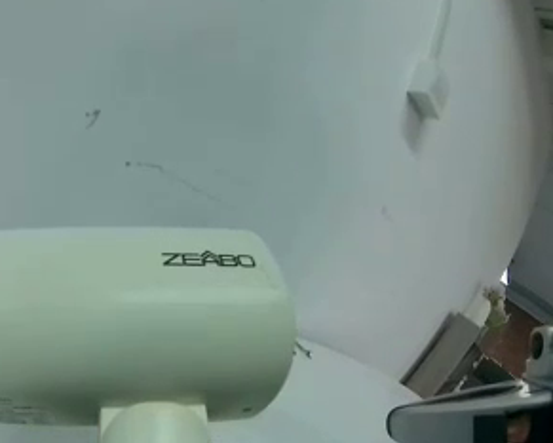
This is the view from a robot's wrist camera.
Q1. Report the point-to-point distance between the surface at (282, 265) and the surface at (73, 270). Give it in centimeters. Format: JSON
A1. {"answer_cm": 45.4}

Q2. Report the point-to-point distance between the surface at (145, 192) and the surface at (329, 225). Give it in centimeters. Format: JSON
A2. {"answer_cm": 34.1}

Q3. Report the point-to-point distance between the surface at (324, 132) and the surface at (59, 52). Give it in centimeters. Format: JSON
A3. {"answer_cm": 37.6}

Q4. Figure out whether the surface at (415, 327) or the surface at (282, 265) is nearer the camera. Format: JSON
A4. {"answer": "surface at (282, 265)"}

